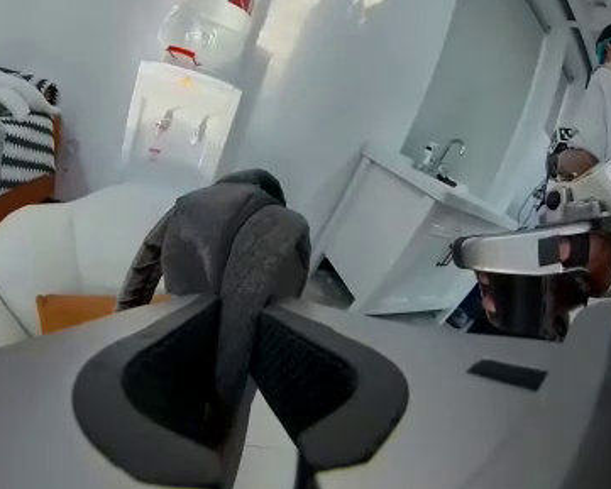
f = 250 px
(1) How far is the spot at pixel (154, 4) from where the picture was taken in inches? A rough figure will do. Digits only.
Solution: 20
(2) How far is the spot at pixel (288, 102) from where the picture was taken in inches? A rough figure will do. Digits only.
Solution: 38
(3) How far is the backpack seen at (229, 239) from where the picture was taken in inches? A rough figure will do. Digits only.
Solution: 4
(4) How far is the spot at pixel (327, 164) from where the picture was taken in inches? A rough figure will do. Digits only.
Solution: 48
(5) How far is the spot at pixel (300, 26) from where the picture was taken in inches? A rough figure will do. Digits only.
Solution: 31
